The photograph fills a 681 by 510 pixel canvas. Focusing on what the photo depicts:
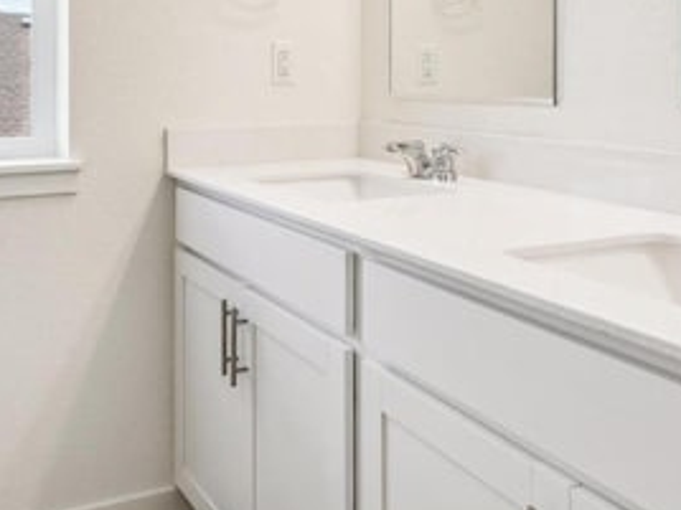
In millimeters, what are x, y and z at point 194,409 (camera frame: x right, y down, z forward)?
(-339, 349, 2024)

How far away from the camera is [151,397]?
7.00 feet

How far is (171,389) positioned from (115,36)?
0.87m

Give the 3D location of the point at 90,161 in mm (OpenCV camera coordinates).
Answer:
(-584, -221, 1958)

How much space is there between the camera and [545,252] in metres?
1.21

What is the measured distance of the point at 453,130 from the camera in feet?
6.56

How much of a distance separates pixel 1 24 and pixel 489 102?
3.65 feet

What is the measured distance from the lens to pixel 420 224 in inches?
53.3

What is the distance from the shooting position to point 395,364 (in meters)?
1.26

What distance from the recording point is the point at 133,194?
6.64ft

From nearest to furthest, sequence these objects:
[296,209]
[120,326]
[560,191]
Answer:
[296,209]
[560,191]
[120,326]

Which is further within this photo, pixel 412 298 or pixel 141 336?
pixel 141 336

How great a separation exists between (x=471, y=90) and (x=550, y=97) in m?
0.25

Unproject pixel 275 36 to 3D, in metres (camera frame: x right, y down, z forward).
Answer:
(-0.17, -0.56, 2.14)

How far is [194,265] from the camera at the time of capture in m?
1.96

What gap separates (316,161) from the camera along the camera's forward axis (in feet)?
7.25

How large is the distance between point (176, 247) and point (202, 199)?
0.75ft

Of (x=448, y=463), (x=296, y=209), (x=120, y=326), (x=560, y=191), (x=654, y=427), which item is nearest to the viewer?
(x=654, y=427)

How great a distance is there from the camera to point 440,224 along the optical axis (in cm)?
135

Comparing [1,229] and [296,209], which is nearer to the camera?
[296,209]

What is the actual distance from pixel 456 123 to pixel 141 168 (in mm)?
755

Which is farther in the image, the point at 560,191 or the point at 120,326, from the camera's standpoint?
the point at 120,326

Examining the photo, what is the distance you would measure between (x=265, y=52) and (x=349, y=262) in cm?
97
